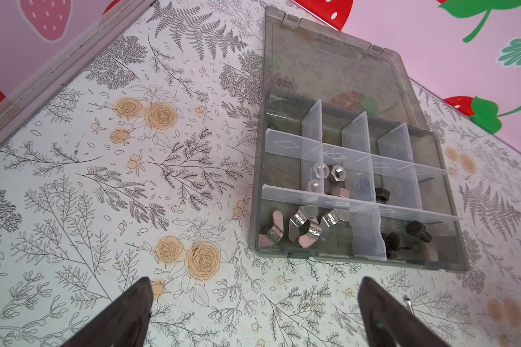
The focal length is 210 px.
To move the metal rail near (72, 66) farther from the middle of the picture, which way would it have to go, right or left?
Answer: Left.
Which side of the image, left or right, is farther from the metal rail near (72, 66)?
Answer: Right.
